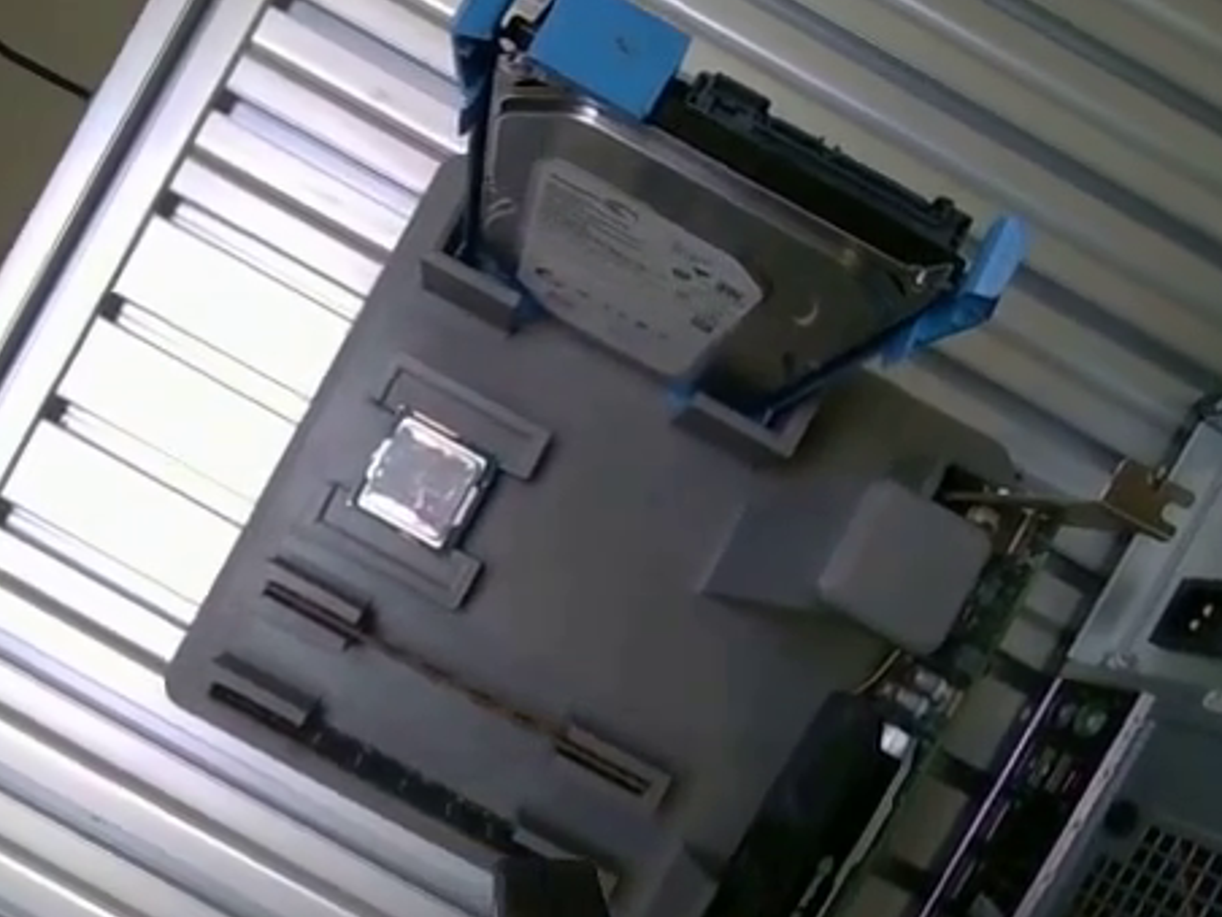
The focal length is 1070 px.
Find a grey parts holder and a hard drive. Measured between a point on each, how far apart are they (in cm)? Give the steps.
Grey parts holder: pixel (644, 620), depth ~ 35.2 cm
Hard drive: pixel (658, 244), depth ~ 24.6 cm
Gap across the image ~ 9.3 cm
Depth gap = 35.2 - 24.6 = 10.6 cm
Distance = sqrt(gap across the image**2 + depth gap**2) = sqrt(9.3**2 + 10.6**2) = 14.1 cm
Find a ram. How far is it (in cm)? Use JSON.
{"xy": [369, 761], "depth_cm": 34.4}
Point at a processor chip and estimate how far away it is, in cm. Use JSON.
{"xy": [423, 485], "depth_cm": 33.9}
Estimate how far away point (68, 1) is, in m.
1.069
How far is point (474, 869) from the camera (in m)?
0.359
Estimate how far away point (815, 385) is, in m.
0.285
